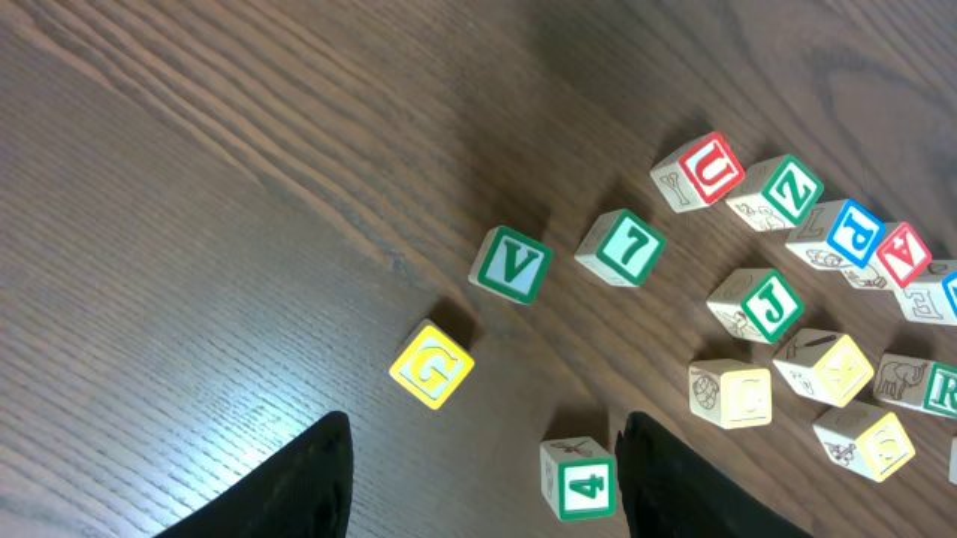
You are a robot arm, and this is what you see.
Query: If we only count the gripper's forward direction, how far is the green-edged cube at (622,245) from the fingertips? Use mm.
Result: Projected onto the approach axis, the distance from the fingertips to the green-edged cube at (622,245) comes to 155 millimeters.
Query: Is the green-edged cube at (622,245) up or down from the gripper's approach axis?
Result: To aim directly at the green-edged cube at (622,245), the end effector must shift, in its own frame, down.
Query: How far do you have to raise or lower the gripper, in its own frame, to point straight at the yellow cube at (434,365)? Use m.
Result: The TCP, moving up or down in the gripper's own frame to center on the yellow cube at (434,365), needs to go 0.069 meters down.
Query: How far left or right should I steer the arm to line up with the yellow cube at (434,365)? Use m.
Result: The sideways correction needed to align the end effector with the yellow cube at (434,365) is 0.022 meters to the left.
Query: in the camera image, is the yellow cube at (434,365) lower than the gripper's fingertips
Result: No.
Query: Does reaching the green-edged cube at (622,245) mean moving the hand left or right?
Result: Aligning the TCP with the green-edged cube at (622,245) requires a shift to the right.
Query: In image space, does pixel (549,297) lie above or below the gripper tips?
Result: Pixel (549,297) appears above the gripper tips in the 2D image.
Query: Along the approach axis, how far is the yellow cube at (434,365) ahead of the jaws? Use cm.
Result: Along where the gripper points, the separation between its tips and the yellow cube at (434,365) is 11.5 centimeters.
